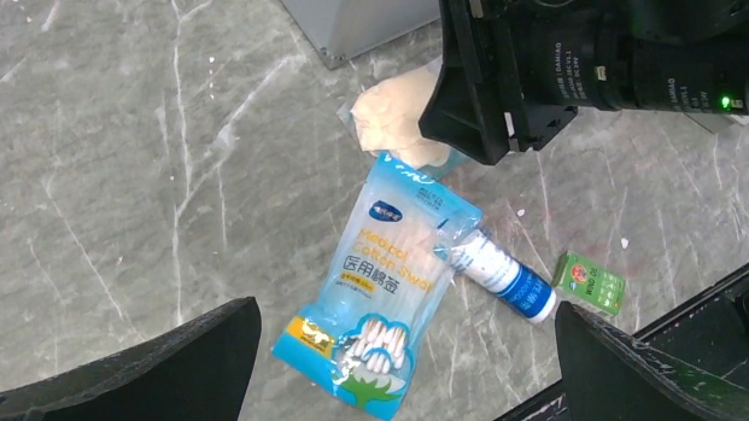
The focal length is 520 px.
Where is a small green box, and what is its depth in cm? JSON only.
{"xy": [589, 285], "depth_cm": 41.6}
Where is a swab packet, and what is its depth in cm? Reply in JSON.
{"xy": [347, 341], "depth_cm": 34.0}
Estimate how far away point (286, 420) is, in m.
0.332
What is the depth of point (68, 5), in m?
0.346
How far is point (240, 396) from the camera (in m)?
0.138
